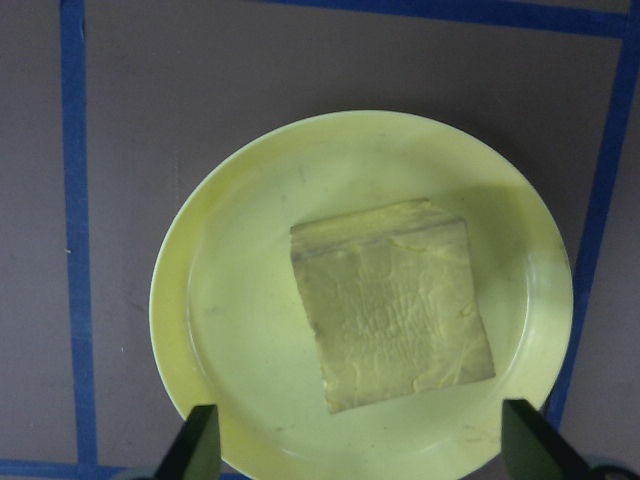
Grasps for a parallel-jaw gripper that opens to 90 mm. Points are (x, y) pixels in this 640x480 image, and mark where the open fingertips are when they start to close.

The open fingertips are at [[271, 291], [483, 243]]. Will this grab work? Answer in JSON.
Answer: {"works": true}

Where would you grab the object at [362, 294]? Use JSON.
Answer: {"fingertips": [[284, 311], [481, 266]]}

